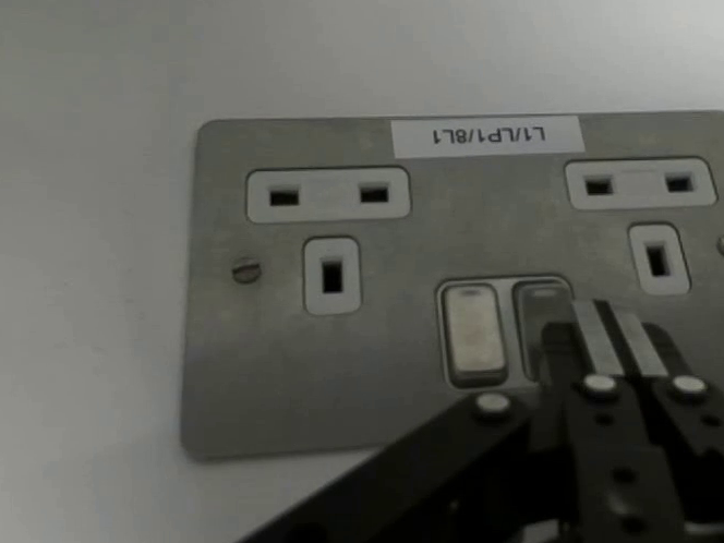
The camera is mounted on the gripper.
**Question:** How far apart, point to point, are the pale strip located at <594, 340> and the spot at <617, 405>?
A: 43 mm
B: 15 mm
C: 25 mm
**Answer:** C

**Question:** Between the spot at <467, 297> and the pale strip located at <594, 340>, which is nearer the lens?
A: the spot at <467, 297>
B: the pale strip located at <594, 340>
**Answer:** B

**Question:** Taking depth into account, what's the distance between the spot at <409, 91> and the spot at <145, 16>?
A: 222 mm
B: 130 mm
C: 44 mm
D: 76 mm
**Answer:** D

